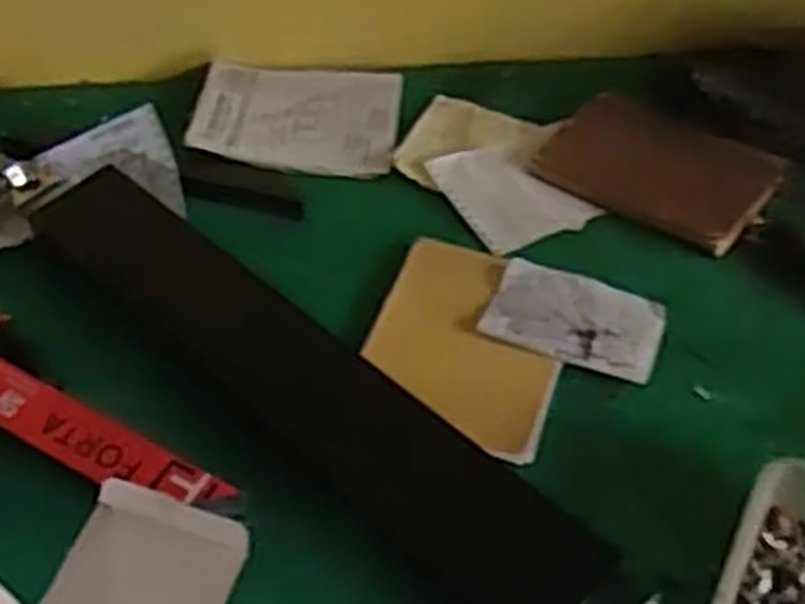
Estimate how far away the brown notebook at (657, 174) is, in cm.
106.7
